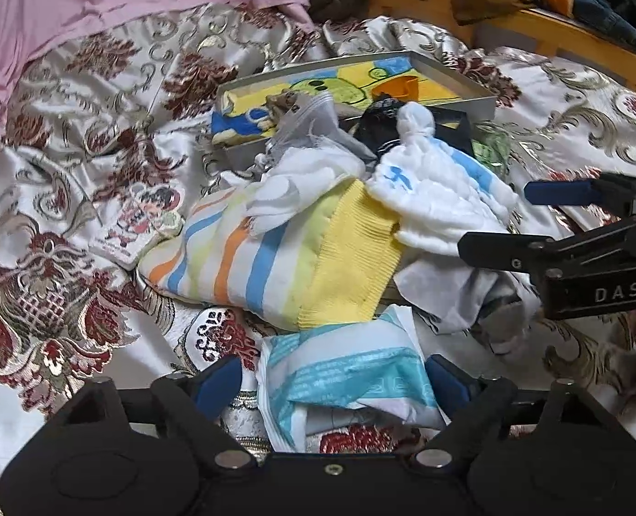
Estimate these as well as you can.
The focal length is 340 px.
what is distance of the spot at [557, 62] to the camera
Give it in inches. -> 15
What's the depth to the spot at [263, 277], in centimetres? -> 18
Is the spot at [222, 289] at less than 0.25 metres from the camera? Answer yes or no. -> Yes
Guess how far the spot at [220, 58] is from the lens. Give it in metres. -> 0.55
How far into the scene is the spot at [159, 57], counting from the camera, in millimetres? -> 528
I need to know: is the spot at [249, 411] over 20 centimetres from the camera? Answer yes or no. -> No
